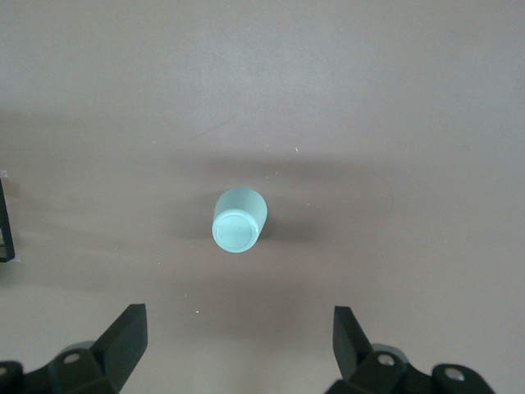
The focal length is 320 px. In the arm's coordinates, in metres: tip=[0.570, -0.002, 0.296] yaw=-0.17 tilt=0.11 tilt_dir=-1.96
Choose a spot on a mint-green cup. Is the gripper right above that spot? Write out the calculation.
Mint-green cup: at (241, 209)
Spot straight below the gripper: (259, 194)
Offset right in the image ≈ -0.020 m
Offset up in the image ≈ -0.003 m
Image right, in the arm's axes = (cos(yaw), sin(yaw)) = (cos(-0.17), sin(-0.17)) = (0.986, -0.169)
Image up, in the arm's axes = (-sin(yaw), cos(yaw)) = (0.169, 0.986)
Move = offset right * image right + offset up * image up = -0.020 * (0.986, -0.169) + (-0.003) * (0.169, 0.986) = (-0.020, 0.000) m
Goal = tip + move = (0.570, -0.002) + (-0.020, 0.000) = (0.550, -0.002) m
Length of the move = sqrt((-0.020)^2 + 0.000^2) = 0.02000 m
Lined up (within 0.02 m)? 0.02000 >= 0.02, so no
